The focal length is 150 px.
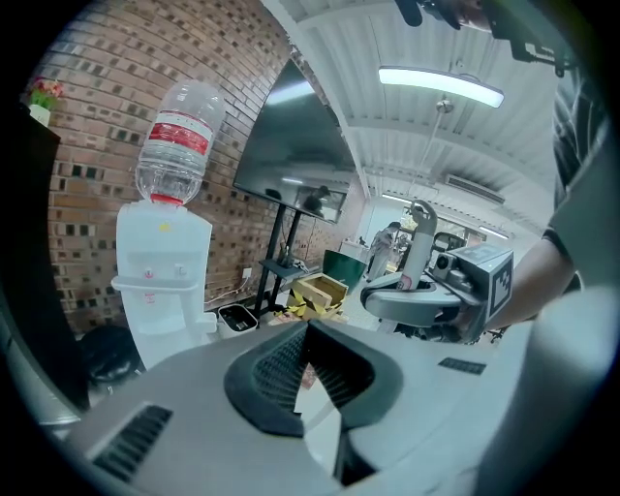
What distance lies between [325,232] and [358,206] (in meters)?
2.524

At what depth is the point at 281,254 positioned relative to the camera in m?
1.023

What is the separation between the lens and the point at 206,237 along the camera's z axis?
18.65 inches

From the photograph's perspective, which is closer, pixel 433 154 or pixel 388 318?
pixel 388 318

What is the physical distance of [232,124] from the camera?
28.74 inches

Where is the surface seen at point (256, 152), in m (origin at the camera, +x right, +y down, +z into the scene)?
(-0.239, -0.385, 0.558)

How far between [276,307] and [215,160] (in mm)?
1321

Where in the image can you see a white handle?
[321, 422]

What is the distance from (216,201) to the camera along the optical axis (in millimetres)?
843

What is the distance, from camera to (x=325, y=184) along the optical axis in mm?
1170

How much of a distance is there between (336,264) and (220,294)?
166.8cm

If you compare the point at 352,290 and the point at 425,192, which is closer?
the point at 352,290

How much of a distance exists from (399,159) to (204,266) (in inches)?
160.37

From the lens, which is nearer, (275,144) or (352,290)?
(275,144)

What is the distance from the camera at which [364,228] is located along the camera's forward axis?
5.490m

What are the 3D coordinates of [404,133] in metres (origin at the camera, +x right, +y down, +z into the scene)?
(1.549, -1.791, 1.854)

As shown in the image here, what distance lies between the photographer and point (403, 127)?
1.799 m

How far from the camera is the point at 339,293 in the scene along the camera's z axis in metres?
1.246
